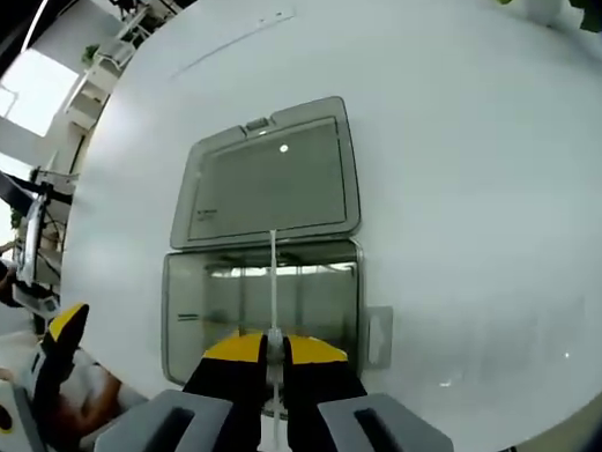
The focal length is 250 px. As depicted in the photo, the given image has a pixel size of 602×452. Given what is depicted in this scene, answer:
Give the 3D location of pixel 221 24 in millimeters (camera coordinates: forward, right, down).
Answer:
(380, -160, -444)

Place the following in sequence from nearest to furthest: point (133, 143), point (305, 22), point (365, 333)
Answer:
point (365, 333) < point (305, 22) < point (133, 143)

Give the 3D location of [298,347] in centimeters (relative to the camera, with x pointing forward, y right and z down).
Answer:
(9.7, 0.0, 5.2)

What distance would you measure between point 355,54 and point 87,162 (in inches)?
29.77

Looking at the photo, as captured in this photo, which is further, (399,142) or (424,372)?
(399,142)

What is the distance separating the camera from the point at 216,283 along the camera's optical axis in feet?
0.700

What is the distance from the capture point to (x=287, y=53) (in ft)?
0.859

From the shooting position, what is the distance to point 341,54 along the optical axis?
22.8 cm

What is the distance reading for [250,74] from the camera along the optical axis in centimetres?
27.7

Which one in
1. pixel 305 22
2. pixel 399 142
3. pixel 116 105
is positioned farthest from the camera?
pixel 116 105

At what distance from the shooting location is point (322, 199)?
0.162 metres

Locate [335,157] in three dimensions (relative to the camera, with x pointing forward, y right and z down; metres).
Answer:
(0.166, 0.025, -0.048)

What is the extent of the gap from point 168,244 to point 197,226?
8.5 centimetres

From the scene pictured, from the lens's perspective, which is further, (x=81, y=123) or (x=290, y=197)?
(x=81, y=123)

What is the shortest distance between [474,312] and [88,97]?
4913 millimetres

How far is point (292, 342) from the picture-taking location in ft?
0.331

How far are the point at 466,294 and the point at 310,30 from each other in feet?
1.160

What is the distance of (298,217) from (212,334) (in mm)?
139

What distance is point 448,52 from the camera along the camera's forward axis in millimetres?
178

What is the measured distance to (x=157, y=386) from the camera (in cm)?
21.6

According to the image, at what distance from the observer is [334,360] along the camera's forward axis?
86mm

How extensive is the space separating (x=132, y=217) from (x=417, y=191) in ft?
1.202
